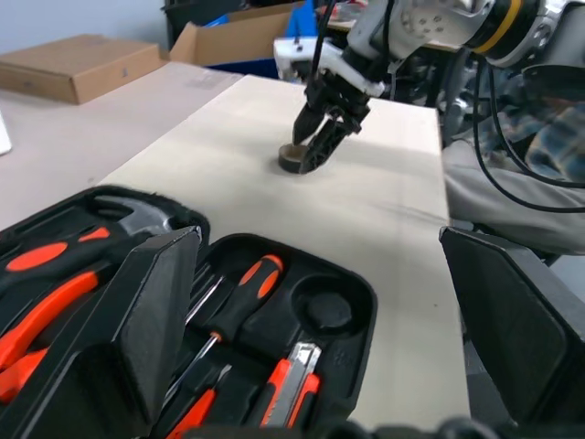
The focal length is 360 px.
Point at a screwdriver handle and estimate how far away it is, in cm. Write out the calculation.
Pixel: (257, 283)
Edges: (235, 289), (258, 306)
Size in the image = √((258 − 235)² + (306 − 289)²) = 29 px
Physical size ≈ 2.1 cm
Distance from the camera = focal length × physical size / size in the image = 360 × 2.1 / 29 = 26.1 cm
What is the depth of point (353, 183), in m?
0.437
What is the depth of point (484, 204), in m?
0.813
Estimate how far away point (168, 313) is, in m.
0.078
